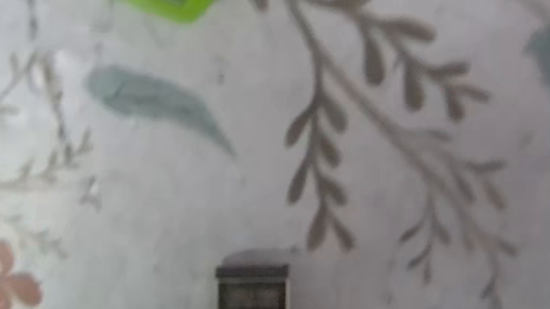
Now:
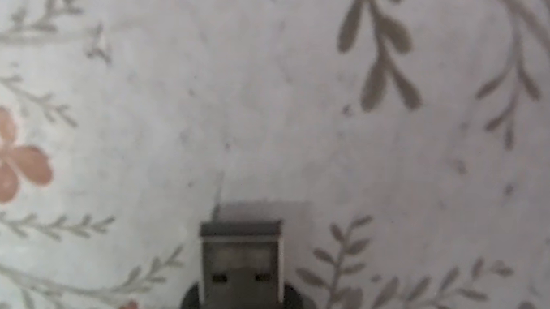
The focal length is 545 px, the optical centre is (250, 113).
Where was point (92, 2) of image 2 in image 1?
[88, 159]
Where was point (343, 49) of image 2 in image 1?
[292, 201]
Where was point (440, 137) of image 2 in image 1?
[371, 272]
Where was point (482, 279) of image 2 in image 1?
out of view
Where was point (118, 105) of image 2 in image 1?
[103, 241]
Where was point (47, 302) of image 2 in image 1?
out of view
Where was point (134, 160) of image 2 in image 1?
[114, 286]
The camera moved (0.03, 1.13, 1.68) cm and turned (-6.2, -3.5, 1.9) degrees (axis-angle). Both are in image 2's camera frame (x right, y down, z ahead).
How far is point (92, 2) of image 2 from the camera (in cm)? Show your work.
Match in image 1: (88, 159)
Lens distortion: small, but non-square pixels can throw off triangulation
Depth by eye ≈ 6.9 cm
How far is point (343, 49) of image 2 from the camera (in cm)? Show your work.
Match in image 1: (292, 201)
Lens distortion: small, but non-square pixels can throw off triangulation
Depth by eye ≈ 7.2 cm
